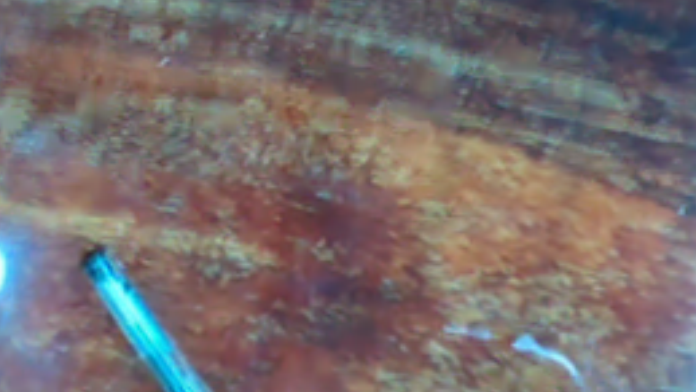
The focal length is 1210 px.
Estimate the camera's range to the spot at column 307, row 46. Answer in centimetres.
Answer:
34.8 cm.
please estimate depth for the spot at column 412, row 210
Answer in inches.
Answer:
14.5 in.
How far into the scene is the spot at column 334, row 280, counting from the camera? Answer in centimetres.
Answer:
36.8 cm.
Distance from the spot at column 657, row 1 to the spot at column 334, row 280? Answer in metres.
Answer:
0.127 m.
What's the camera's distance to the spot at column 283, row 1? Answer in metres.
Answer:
0.343 m.
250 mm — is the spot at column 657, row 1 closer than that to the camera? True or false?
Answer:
False.
